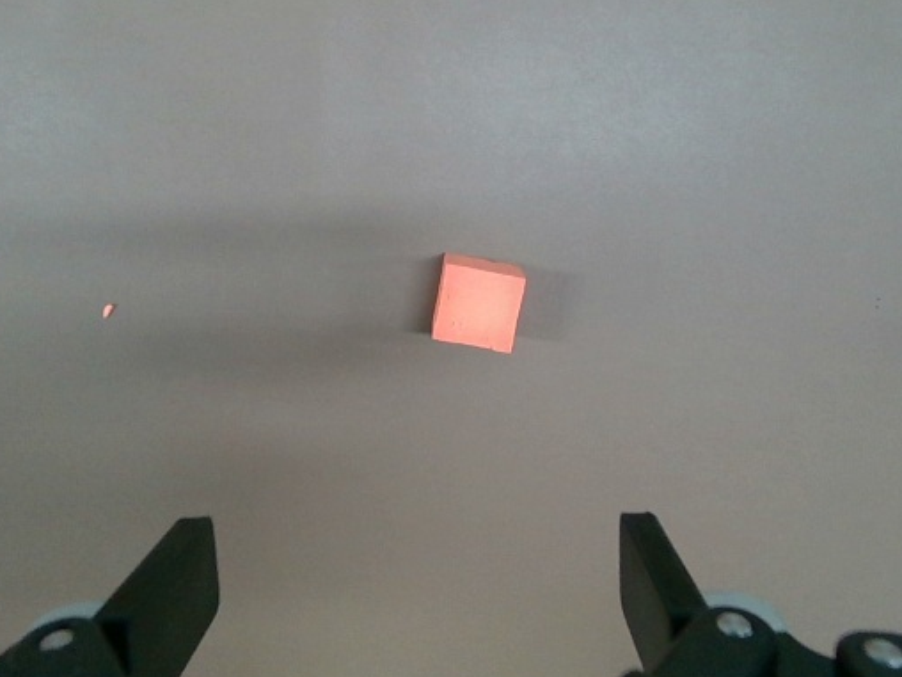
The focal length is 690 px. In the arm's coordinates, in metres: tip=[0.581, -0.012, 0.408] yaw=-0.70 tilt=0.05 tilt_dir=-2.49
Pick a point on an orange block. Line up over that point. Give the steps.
Orange block: pixel (480, 302)
Spot straight below the gripper: (450, 277)
Offset right in the picture: about 0.022 m
Offset up in the picture: about -0.020 m
Picture right, in the arm's axes = (cos(yaw), sin(yaw)) = (cos(-0.70), sin(-0.70)) = (0.765, -0.644)
Picture up, in the arm's axes = (-sin(yaw), cos(yaw)) = (0.644, 0.765)
Move = offset right * picture right + offset up * picture up = 0.022 * (0.765, -0.644) + (-0.020) * (0.644, 0.765) = (0.004, -0.029) m
New position = tip + move = (0.581, -0.012) + (0.004, -0.029) = (0.585, -0.041) m
Length of the move = sqrt(0.004^2 + (-0.029)^2) = 0.029 m
Lined up already (within 0.02 m)? 0.029 >= 0.02, so no
